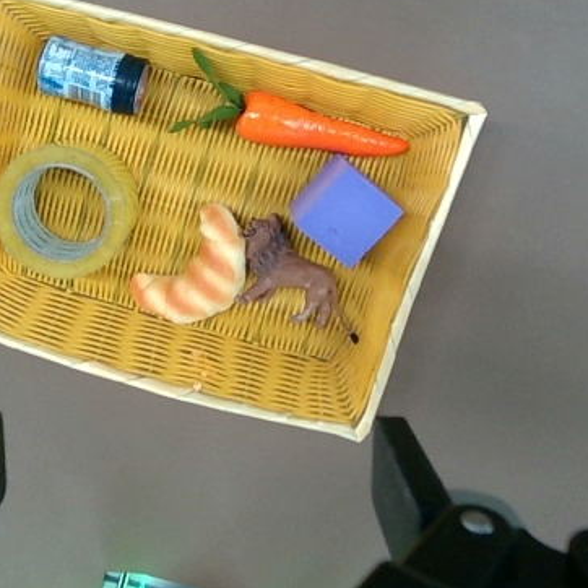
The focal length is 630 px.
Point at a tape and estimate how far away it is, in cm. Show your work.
Position in the image: (34, 247)
Edges: (66, 145), (66, 278)
Apparent span = 278 - 145 = 133 px
Actual span ~ 11.1 cm
Depth = focal length * actual span / apparent span = 630 * 11.1 / 133 = 52.6 cm
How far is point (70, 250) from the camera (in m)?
0.543
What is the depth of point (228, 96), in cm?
51.7
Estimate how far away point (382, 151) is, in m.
0.522
